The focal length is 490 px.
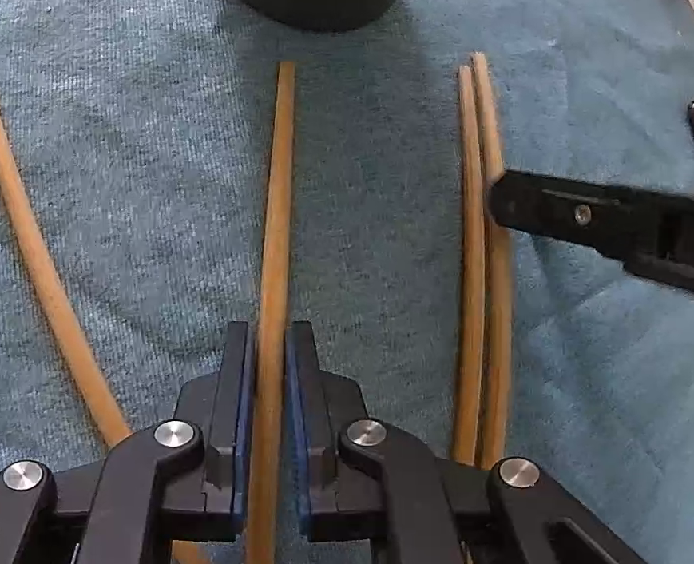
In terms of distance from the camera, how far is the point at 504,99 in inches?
7.02

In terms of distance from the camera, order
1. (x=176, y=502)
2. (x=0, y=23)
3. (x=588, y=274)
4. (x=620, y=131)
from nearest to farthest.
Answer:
(x=176, y=502), (x=0, y=23), (x=588, y=274), (x=620, y=131)

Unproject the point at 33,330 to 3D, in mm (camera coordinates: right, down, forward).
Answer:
(-79, 15, 107)

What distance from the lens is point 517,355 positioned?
0.539ft

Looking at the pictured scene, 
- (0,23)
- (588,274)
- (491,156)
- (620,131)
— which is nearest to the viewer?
(0,23)

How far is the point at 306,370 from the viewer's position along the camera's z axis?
0.10 m

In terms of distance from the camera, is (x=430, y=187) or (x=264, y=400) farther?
(x=430, y=187)

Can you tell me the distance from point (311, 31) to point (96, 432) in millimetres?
140

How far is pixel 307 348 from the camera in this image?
112 millimetres

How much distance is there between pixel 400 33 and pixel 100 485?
16.8cm

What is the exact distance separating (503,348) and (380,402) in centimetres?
4.4

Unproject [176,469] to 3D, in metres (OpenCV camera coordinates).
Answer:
(-0.027, 0.032, 0.075)

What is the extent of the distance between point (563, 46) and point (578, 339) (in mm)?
136

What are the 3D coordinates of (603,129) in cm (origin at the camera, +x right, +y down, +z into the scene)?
(12.4, -6.6, 20.3)

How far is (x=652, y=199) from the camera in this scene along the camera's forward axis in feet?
0.33

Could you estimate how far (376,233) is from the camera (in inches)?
5.83

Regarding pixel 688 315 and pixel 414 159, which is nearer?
pixel 414 159

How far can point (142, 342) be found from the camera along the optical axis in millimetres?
118

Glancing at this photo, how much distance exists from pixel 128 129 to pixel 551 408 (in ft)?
0.56

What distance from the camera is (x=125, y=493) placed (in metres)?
0.06

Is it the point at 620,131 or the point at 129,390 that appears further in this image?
the point at 620,131

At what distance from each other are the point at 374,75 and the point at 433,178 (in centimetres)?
4.0

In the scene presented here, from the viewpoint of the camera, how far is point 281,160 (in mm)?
136
